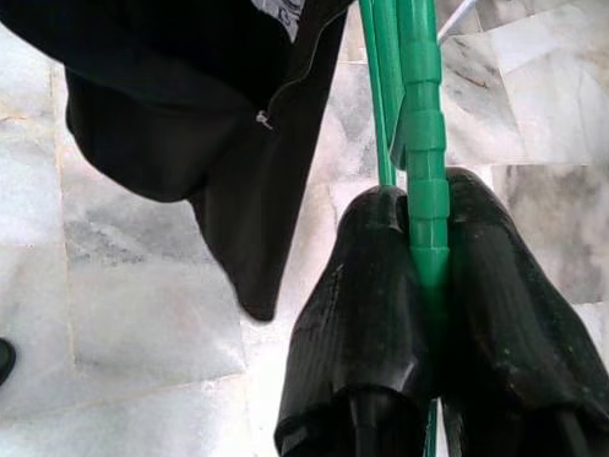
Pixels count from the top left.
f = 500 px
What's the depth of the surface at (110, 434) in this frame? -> ~73.8 centimeters
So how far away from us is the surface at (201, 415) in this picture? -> ~77.2 centimeters
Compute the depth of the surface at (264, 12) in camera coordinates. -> ~26.4 centimeters
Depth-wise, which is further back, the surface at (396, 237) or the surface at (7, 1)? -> the surface at (7, 1)
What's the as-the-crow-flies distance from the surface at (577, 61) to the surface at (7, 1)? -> ~130.1 centimeters
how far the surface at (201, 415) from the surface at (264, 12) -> ~66.0 centimeters
